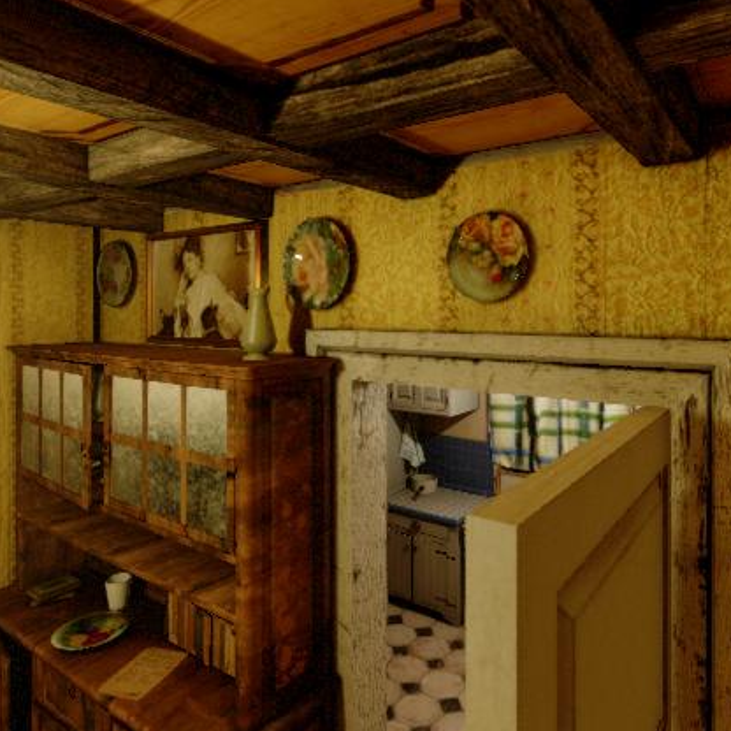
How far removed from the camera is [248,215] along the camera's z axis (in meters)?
2.44

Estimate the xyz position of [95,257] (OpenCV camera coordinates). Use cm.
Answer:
(-158, -66, 346)

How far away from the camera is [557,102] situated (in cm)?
135

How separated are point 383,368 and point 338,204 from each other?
690mm

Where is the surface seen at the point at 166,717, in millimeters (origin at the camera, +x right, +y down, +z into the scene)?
(-684, 1219, 2192)

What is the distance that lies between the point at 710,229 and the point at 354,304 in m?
1.27

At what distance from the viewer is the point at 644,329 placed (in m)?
1.54

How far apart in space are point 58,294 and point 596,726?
3.23m

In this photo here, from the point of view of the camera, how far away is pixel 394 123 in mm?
1221

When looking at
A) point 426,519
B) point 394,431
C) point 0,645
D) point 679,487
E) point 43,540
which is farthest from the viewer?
point 394,431

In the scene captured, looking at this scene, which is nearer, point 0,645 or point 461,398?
point 0,645

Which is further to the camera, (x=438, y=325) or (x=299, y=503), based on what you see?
(x=299, y=503)

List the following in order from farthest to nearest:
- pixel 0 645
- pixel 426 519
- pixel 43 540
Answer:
pixel 426 519 → pixel 43 540 → pixel 0 645

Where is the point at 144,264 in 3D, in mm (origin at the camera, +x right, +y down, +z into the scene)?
(-1179, -566, 3130)

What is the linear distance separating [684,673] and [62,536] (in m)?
2.60

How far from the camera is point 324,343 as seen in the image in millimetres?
2229

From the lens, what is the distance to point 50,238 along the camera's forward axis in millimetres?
3192

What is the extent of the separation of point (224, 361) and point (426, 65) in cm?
139

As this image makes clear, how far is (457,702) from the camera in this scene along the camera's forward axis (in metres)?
3.62

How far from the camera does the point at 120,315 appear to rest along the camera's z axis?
332 centimetres

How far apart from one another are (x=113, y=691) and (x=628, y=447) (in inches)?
85.5

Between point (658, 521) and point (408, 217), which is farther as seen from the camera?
point (408, 217)

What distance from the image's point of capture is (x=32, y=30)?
3.12ft
